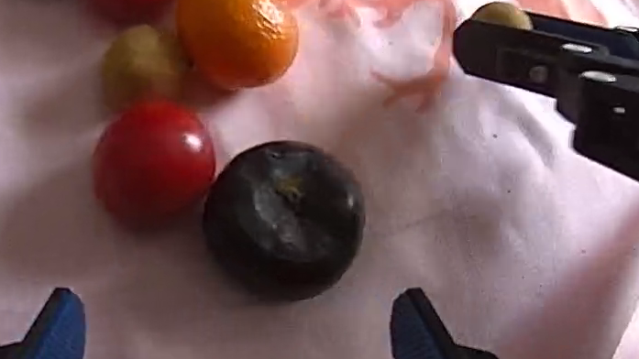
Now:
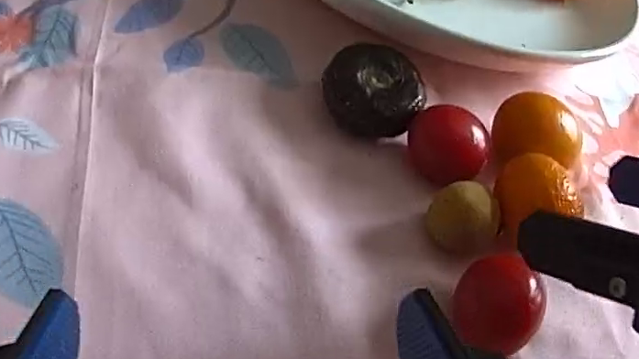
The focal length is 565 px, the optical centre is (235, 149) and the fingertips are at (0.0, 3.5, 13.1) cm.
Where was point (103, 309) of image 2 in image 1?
out of view
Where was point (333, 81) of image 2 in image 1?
out of view
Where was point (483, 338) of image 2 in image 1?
[120, 203]
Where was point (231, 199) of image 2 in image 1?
out of view
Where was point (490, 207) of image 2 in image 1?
[159, 41]
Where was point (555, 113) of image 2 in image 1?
out of view
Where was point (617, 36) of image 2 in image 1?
out of view
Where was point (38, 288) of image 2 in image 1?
out of view
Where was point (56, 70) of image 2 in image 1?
out of view
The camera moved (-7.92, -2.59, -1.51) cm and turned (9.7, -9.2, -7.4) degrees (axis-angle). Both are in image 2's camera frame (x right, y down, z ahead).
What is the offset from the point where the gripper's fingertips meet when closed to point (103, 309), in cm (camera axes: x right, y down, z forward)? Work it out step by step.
In image 1: out of view, so can't triangulate
Estimated depth ≈ 16.1 cm
Right of the camera ≈ -4.0 cm
Down from the camera ≈ 4.8 cm
From the fingertips = (right, down, depth) - fingertips = (-4.0, 4.8, 16.1) - (0.0, 3.5, 13.1) = (-4.0, 1.3, 3.0) cm
Would closing now pinch that exact spot? no
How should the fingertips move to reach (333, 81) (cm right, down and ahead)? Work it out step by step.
In image 1: out of view, so can't triangulate
Estimated depth ≈ 21.0 cm
Right of the camera = (x - centre x) · depth / focal length = (333 - 235) · 21.0 / 565 = 3.6 cm
Down from the camera = (y - centre y) · depth / focal length = (81 - 149) · 21.0 / 565 = -2.5 cm
From the fingertips = (right, down, depth) - fingertips = (3.6, -2.5, 21.0) - (0.0, 3.5, 13.1) = (3.6, -6.0, 7.9) cm
Would closing now pinch that exact spot? no
